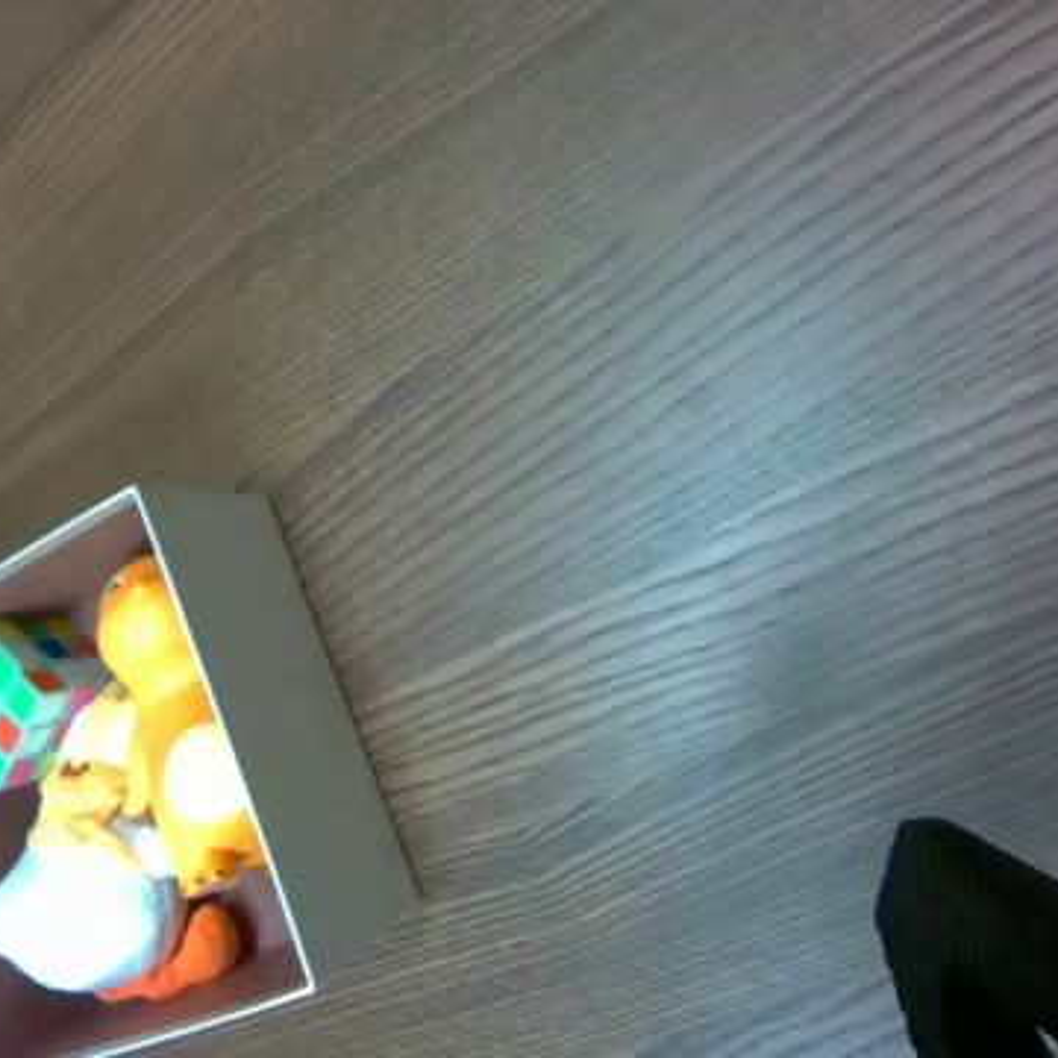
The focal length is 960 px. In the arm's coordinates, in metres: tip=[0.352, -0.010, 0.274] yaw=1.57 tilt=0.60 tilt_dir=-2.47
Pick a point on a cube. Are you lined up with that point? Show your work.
Cube: at (27, 674)
Going straight down, the gripper lands at: (716, 639)
Error right in the picture ≈ -0.289 m
Error up in the picture ≈ -0.023 m
Picture right, in the arm's axes = (cos(yaw), sin(yaw)) = (cos(1.57), sin(1.57)) = (0.001, 1.000)
Picture up, in the arm's axes = (-sin(yaw), cos(yaw)) = (-1.000, 0.001)
Move = error right × picture right + error up × picture up = -0.289 × (0.001, 1.000) + (-0.023) × (-1.000, 0.001) = (0.023, -0.289) m
New position = tip + move = (0.352, -0.010) + (0.023, -0.289) = (0.375, -0.299) m
Length of the move = √(0.023² + (-0.289)²) = 0.290 m
Lined up (within 0.02 m)? 0.290 ≥ 0.02, so no
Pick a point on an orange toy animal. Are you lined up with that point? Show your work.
Orange toy animal: at (183, 774)
Going straight down, the gripper lands at: (716, 639)
Error right in the picture ≈ -0.191 m
Error up in the picture ≈ -0.054 m
Picture right, in the arm's axes = (cos(yaw), sin(yaw)) = (cos(1.57), sin(1.57)) = (0.001, 1.000)
Picture up, in the arm's axes = (-sin(yaw), cos(yaw)) = (-1.000, 0.001)
Move = error right × picture right + error up × picture up = -0.191 × (0.001, 1.000) + (-0.054) × (-1.000, 0.001) = (0.054, -0.191) m
New position = tip + move = (0.352, -0.010) + (0.054, -0.191) = (0.406, -0.201) m
Length of the move = √(0.054² + (-0.191)²) = 0.198 m
Lined up (within 0.02 m)? 0.198 ≥ 0.02, so no
